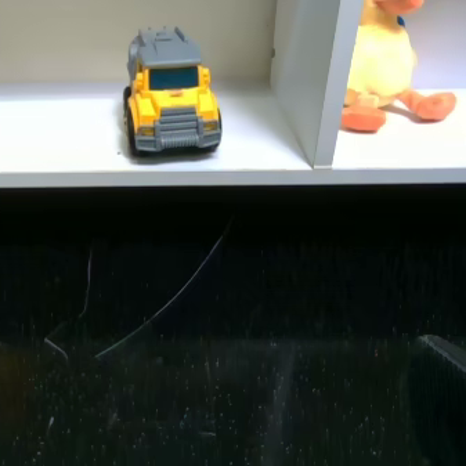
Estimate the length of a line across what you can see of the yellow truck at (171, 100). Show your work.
True size: about 8.4 cm
Opposite edges: (167, 28), (174, 148)
Apparent size = sqrt((174 - 167)^2 + (148 - 28)^2) = 120 px
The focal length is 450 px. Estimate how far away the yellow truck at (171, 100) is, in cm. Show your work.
Depth = focal length * true size / apparent size = 450 * 8.4 / 120 = 31.5 cm
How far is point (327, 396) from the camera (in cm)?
25.5
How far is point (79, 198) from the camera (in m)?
0.45
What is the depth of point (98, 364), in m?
0.28
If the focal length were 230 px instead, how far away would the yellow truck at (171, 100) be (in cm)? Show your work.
Depth = focal length * true size / apparent size = 230 * 8.4 / 120 = 16.1 cm
